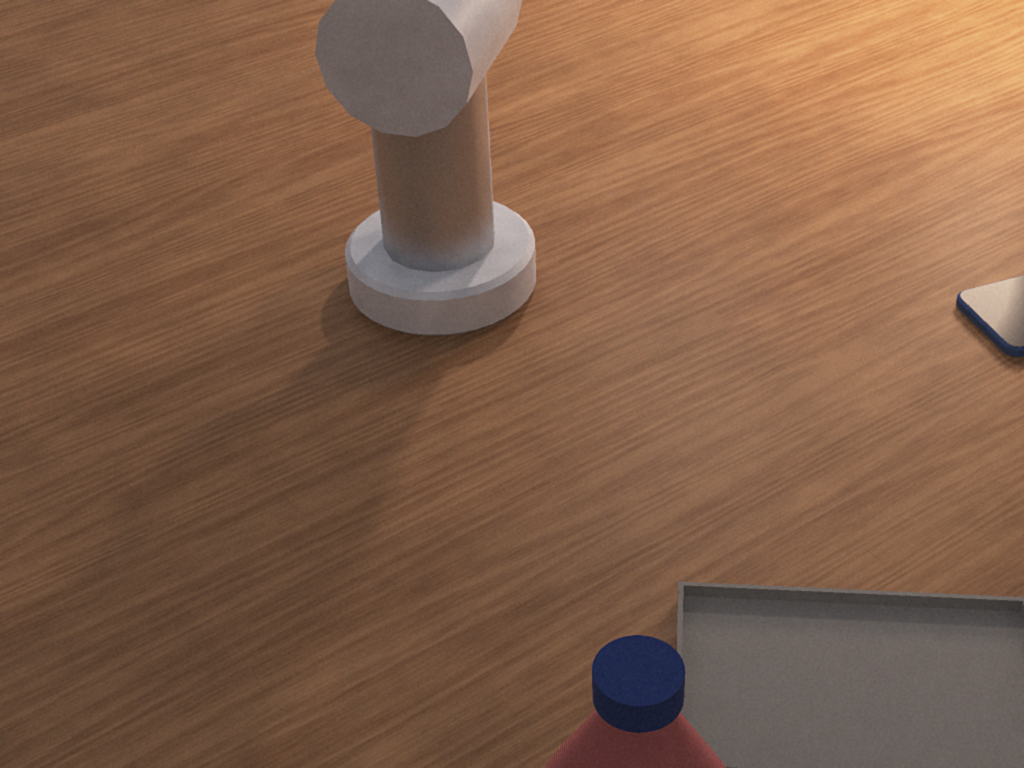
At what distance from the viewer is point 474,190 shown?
0.99m

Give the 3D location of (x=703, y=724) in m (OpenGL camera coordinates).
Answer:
(0.093, -0.165, -0.760)

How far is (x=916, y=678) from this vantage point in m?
0.78

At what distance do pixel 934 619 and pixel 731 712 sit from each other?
125 mm

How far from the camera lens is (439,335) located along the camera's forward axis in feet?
3.35

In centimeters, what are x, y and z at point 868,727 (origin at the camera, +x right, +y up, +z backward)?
(17.2, -16.5, -75.5)

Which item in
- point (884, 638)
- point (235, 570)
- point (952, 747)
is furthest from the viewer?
point (235, 570)

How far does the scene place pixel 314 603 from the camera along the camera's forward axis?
0.84 meters

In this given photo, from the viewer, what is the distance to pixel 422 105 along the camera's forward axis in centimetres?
92.4

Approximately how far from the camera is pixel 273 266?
1095 mm

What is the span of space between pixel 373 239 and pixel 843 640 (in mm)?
430

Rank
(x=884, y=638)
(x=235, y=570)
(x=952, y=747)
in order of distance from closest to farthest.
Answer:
(x=952, y=747), (x=884, y=638), (x=235, y=570)

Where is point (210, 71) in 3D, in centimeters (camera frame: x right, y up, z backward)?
(-25.7, 26.6, -133.3)

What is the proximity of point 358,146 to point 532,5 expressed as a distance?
0.28 meters

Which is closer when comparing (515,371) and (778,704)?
(778,704)

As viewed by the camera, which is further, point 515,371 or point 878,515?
point 515,371

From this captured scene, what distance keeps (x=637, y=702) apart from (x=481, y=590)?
351 mm

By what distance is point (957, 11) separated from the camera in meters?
1.37

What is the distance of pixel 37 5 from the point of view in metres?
1.45

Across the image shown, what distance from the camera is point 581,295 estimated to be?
105.3 cm

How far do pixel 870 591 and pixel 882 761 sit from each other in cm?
10.4

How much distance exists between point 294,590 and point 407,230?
26.7cm

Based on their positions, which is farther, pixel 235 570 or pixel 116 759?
pixel 235 570
